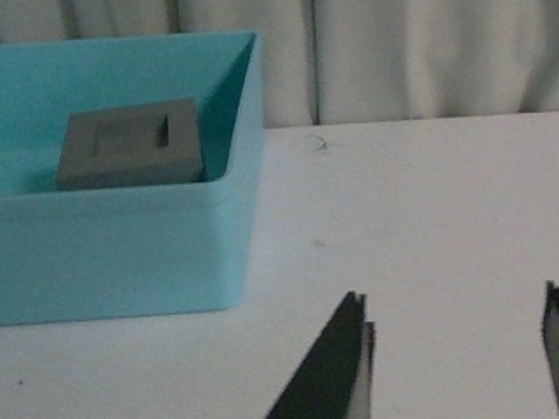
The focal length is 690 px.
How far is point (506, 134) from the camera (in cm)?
61.6
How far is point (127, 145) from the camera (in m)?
0.466
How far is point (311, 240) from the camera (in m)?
0.497
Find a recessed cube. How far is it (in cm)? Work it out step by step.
Location: (132, 145)
Endpoints: (63, 150), (198, 139)
Size in pixels = √((198 − 63)² + (150 − 139)²) = 135 px
Actual size ≈ 8.8 cm
Depth = focal length × actual size ÷ size in pixels = 690 × 8.8 ÷ 135 = 45.0 cm
